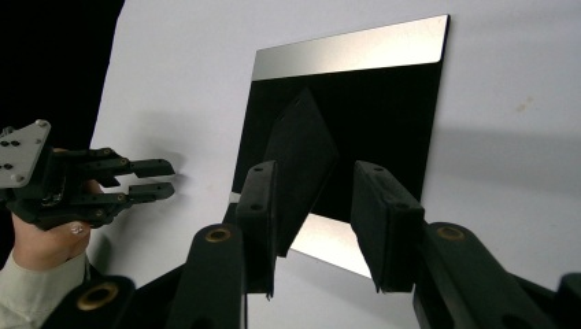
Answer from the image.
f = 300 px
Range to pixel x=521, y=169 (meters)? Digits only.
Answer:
0.142
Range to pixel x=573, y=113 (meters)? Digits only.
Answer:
0.133
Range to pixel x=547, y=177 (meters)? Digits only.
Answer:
0.136
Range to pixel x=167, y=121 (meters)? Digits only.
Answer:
0.354
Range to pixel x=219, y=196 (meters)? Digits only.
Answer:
0.279
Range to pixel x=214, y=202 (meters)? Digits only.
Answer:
0.282
